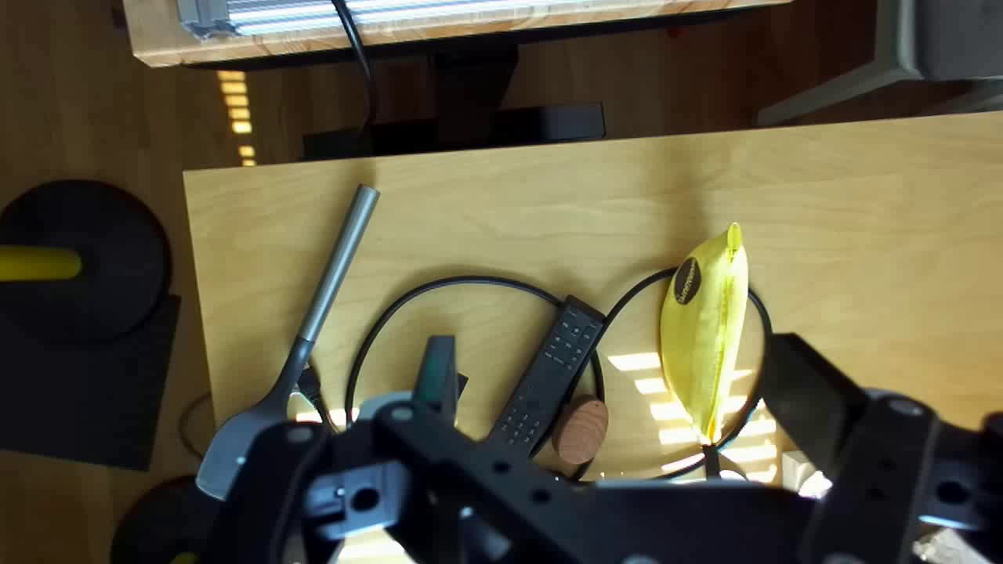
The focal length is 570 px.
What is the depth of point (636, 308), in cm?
60.9
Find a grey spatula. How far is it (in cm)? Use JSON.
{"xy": [324, 298], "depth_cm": 54.9}
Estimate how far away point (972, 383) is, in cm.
65.5
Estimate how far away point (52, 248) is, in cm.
117.0
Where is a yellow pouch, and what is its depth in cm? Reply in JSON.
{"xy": [701, 330], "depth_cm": 57.2}
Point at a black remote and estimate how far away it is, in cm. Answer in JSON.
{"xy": [549, 375], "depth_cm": 57.5}
